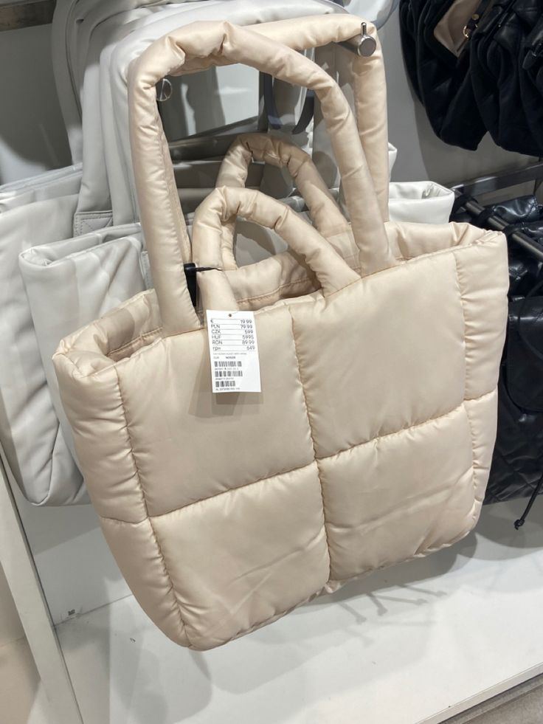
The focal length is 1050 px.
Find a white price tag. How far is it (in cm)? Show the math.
Pixel: (233, 351)
Edges: (227, 311), (239, 391)
Span in the image = √((239 − 227)² + (391 − 311)²) = 81 px
Physical span ≈ 7.3 cm
Distance = focal length × physical span / span in the image = 1050 × 7.3 / 81 = 94.6 cm
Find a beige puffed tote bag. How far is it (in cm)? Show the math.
Pixel: (324, 375)
Edges: (245, 632), (333, 16)
Span in the image = √((333 − 245)² + (632 − 16)²) = 622 px
Physical span ≈ 60.2 cm
Distance = focal length × physical span / span in the image = 1050 × 60.2 / 622 = 101.6 cm
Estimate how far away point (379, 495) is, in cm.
107.4
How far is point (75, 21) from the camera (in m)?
0.988
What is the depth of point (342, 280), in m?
1.008
